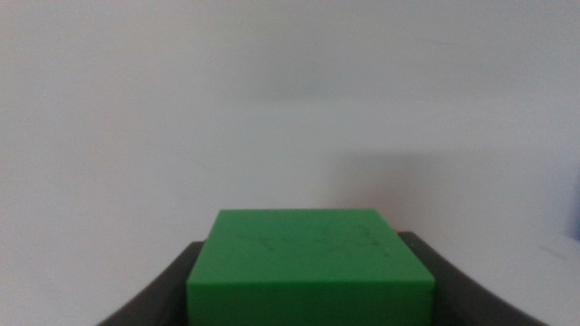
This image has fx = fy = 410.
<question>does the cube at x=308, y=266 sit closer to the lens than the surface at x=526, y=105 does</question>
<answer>yes</answer>
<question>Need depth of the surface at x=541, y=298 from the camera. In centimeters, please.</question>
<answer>About 25.7 centimeters.</answer>
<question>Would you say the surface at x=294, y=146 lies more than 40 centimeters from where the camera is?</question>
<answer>no</answer>
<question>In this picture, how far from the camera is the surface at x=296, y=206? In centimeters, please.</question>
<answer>Around 23.4 centimeters.</answer>
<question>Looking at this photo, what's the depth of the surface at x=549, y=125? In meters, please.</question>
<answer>Estimated at 0.245 meters.</answer>
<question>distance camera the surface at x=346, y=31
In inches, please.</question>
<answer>Roughly 9.0 inches from the viewpoint.</answer>
